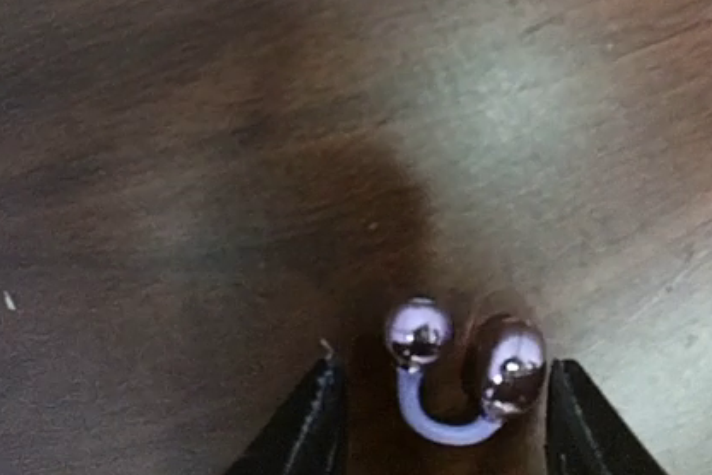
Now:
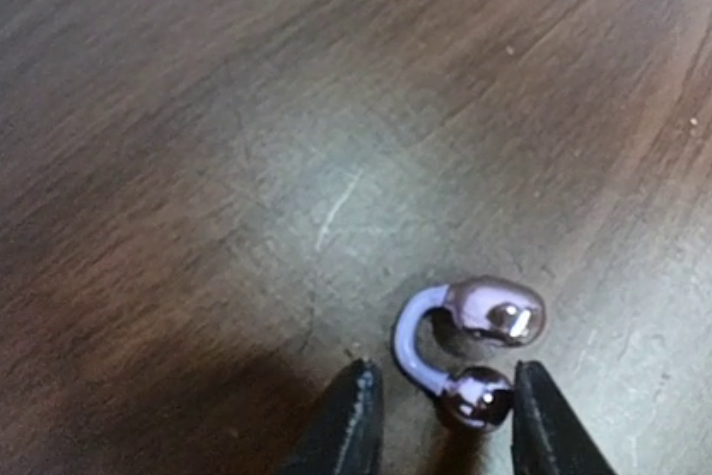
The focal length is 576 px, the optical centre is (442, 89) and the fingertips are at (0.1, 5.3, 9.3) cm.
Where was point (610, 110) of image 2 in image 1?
[693, 154]
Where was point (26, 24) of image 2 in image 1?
out of view
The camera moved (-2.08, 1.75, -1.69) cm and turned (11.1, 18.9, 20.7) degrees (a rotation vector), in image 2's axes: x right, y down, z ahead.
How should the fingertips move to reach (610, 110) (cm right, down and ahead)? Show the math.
In image 1: (693, 154)
Lens distortion: significant, but it mostly cancels in the depth
With the camera's turn undone = (693, 154) rotated by (-11.1, -18.9, -20.7) degrees = (521, 202)
Parallax in y = 202 - 110 = 92 px
Pixels from centre = 202 - 89 = 113 px
Depth = (focal length * move down - pixels from centre * move ahead) / parallax = (576 * 1.75 - 113 * (-1.69)) / 92 = (1008 - (-190.97)) / 92 = 1198.97 / 92 = 13.0 cm
Right of the camera = (x - centre x) * depth / focal length = (610 - 442) * 13.0 / 576 = 3.8 cm
Down from the camera = (y - centre y) * depth / focal length = (110 - 89) * 13.0 / 576 = 0.5 cm
Offset = (right, down, depth) - fingertips = (3.8, 0.5, 13.0) - (0.1, 5.3, 9.3) = (3.7, -4.8, 3.7) cm
If I closed now, would that point be between the fingertips? no
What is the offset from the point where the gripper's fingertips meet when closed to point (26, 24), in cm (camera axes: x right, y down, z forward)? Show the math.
In image 1: out of view, so can't triangulate
Estimated depth ≈ 10.4 cm
Right of the camera ≈ -9.2 cm
Down from the camera ≈ -1.4 cm
Offset = (right, down, depth) - fingertips = (-9.2, -1.4, 10.4) - (0.1, 5.3, 9.3) = (-9.3, -6.7, 1.1) cm
If I closed now, would that point be between the fingertips? no
